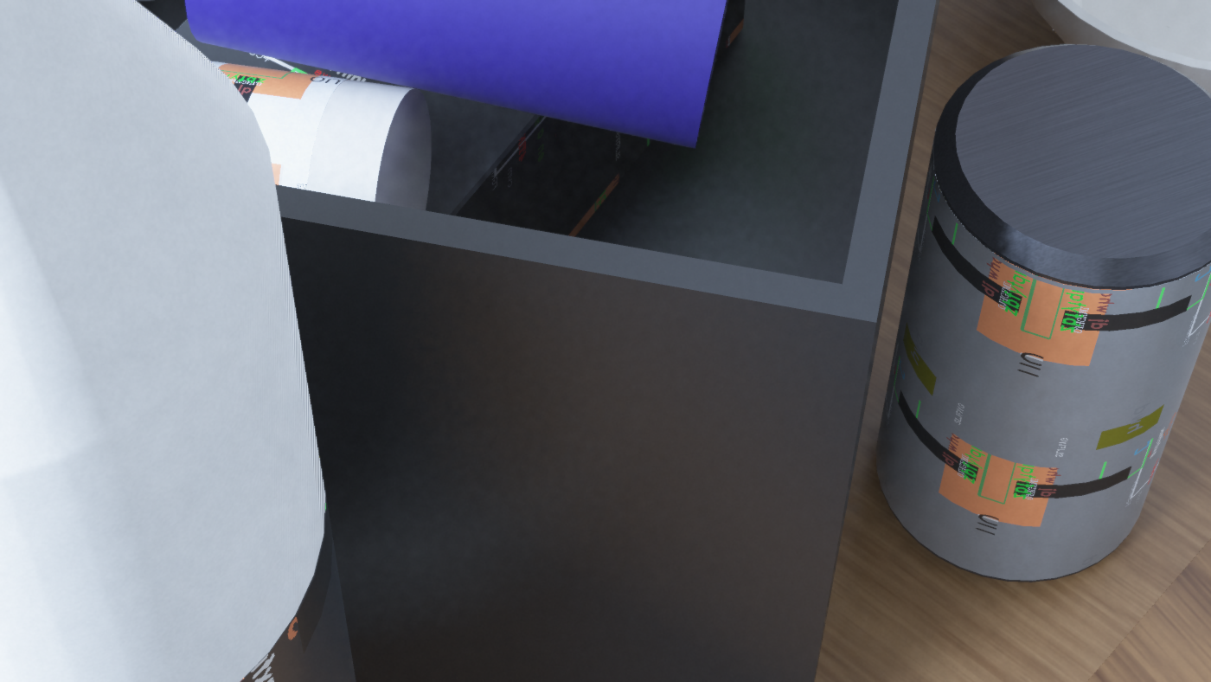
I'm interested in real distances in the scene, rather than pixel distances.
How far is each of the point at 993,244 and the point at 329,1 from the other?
0.472 ft

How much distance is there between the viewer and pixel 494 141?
0.544 metres

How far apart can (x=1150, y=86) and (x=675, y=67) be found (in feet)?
0.329

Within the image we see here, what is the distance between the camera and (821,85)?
642 millimetres

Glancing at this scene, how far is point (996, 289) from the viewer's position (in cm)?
46.8

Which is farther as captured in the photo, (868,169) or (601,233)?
(601,233)

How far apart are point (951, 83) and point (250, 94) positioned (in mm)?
233

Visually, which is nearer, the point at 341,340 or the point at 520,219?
the point at 341,340

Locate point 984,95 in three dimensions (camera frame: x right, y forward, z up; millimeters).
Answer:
(79, 479, 51)

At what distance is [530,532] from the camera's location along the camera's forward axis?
0.461 m

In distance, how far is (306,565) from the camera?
1.201ft

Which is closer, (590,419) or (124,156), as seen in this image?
(124,156)

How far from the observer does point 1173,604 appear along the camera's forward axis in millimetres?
548

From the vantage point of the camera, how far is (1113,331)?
46.7 cm

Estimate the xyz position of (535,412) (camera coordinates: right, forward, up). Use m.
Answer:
(-0.013, 0.427, -0.013)

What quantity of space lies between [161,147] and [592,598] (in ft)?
0.674

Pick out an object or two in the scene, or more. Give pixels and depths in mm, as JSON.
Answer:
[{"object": "can", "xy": [1048, 310], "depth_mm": 464}]

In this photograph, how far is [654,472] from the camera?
0.434m
